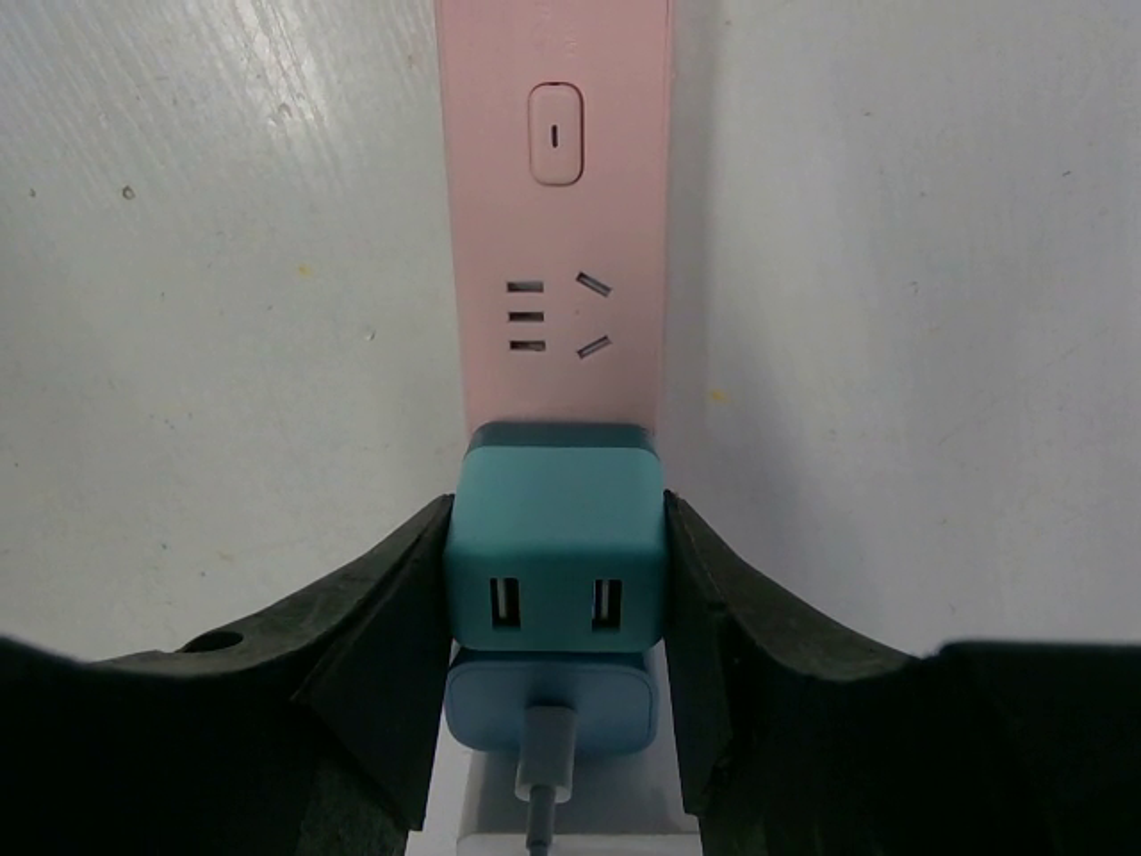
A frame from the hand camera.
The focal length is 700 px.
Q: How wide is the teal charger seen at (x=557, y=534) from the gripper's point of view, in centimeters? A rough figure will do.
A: Around 4 centimeters, I'd say.
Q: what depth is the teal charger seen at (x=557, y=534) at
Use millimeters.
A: Approximately 123 millimeters.
